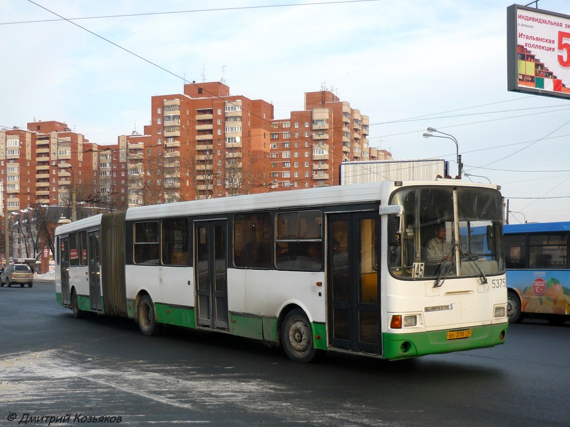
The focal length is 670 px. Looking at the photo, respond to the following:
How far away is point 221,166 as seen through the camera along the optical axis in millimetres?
64062

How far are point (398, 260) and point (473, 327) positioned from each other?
154 centimetres

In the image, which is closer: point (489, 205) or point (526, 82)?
point (489, 205)

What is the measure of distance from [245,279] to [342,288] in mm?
2458

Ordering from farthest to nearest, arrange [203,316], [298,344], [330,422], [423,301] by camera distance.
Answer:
1. [203,316]
2. [298,344]
3. [423,301]
4. [330,422]

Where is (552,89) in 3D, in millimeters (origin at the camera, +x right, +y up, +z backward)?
(8127, 3780, -20453)

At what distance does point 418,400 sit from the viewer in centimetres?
765

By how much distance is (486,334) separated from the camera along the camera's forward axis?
371 inches

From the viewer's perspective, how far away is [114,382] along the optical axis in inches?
353

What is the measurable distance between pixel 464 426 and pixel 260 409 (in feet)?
7.05

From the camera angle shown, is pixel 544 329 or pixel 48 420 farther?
pixel 544 329

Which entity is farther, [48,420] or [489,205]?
[489,205]

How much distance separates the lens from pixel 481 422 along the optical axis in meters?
6.57

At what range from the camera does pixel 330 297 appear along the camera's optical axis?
9.80 metres

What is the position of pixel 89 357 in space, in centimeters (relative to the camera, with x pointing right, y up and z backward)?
(-331, -245, -1143)

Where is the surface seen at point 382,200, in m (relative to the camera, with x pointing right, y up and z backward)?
(1.30, 0.17, -8.98)

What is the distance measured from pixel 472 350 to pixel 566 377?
3.01 m

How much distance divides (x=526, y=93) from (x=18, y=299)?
21538mm

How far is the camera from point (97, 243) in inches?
687

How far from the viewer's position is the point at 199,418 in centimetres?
689

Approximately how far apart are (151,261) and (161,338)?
65.4 inches

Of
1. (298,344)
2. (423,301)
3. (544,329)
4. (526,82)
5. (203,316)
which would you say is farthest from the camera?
(526,82)

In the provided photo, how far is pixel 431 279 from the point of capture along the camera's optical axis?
8938mm
